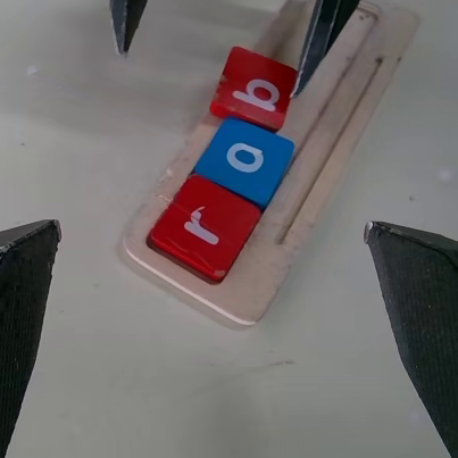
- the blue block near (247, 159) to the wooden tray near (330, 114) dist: 4.7 centimetres
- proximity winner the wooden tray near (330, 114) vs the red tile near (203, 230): the red tile
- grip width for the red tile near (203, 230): 3.1 centimetres
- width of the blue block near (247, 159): 3.1 centimetres
